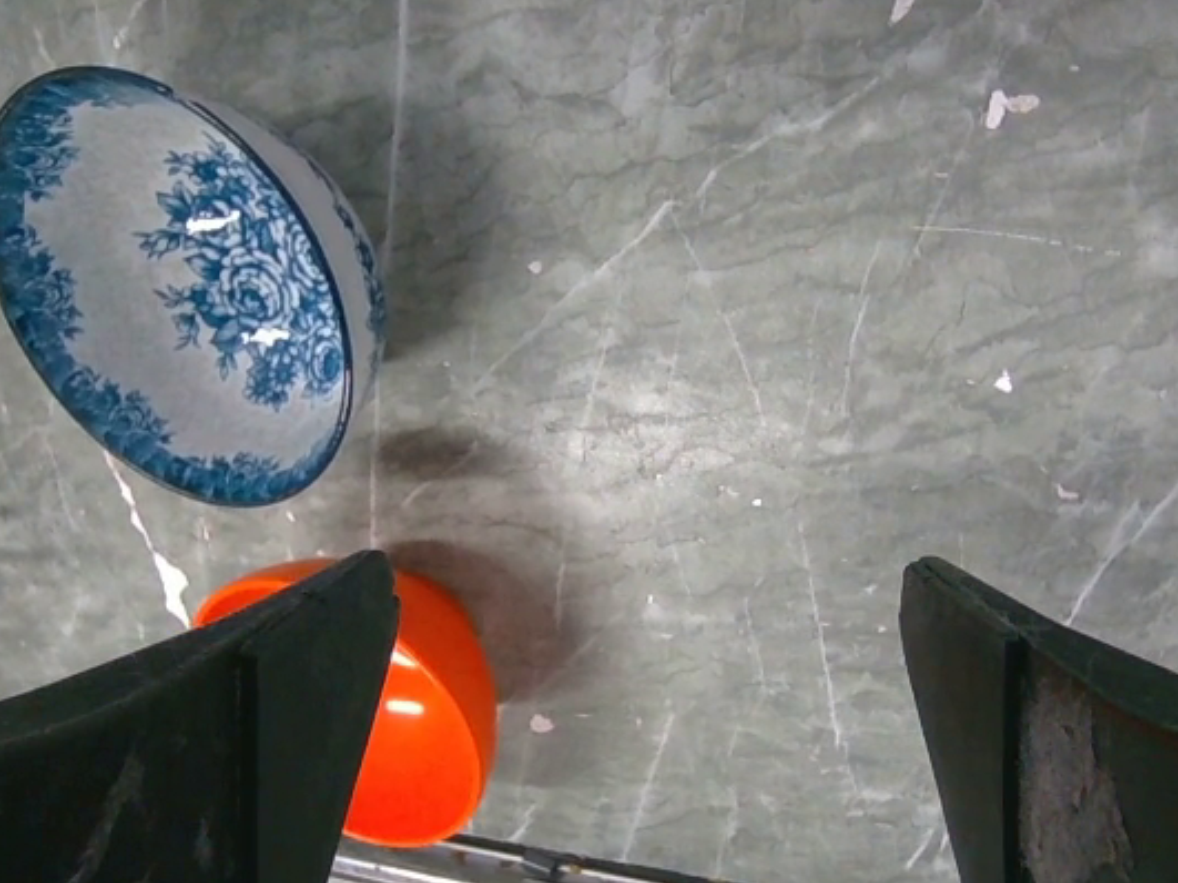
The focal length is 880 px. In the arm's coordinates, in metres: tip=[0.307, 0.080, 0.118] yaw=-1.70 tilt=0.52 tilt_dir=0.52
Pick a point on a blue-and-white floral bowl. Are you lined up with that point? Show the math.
Blue-and-white floral bowl: pixel (178, 291)
Where the gripper would land: (799, 353)
Gap right in the image ~ -0.197 m
Gap up in the image ~ 0.005 m
Image right, in the arm's axes = (cos(yaw), sin(yaw)) = (cos(-1.70), sin(-1.70)) = (-0.129, -0.992)
Image up, in the arm's axes = (-sin(yaw), cos(yaw)) = (0.992, -0.129)
Move = gap right * image right + gap up * image up = -0.197 * (-0.129, -0.992) + 0.005 * (0.992, -0.129) = (0.030, 0.195) m
Goal = tip + move = (0.307, 0.080) + (0.030, 0.195) = (0.337, 0.275) m
Distance to move = sqrt(0.030**2 + 0.195**2) = 0.197 m
Lined up (within 0.02 m)? 0.197 >= 0.02, so no
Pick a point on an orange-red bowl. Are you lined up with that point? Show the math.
Orange-red bowl: pixel (409, 704)
Where the gripper would land: (799, 353)
Gap right in the image ~ -0.137 m
Gap up in the image ~ -0.152 m
Image right, in the arm's axes = (cos(yaw), sin(yaw)) = (cos(-1.70), sin(-1.70)) = (-0.129, -0.992)
Image up, in the arm's axes = (-sin(yaw), cos(yaw)) = (0.992, -0.129)
Move = gap right * image right + gap up * image up = -0.137 * (-0.129, -0.992) + (-0.152) * (0.992, -0.129) = (-0.133, 0.156) m
Goal = tip + move = (0.307, 0.080) + (-0.133, 0.156) = (0.174, 0.236) m
Distance to move = sqrt((-0.133)**2 + 0.156**2) = 0.205 m
Lined up (within 0.02 m)? 0.205 >= 0.02, so no
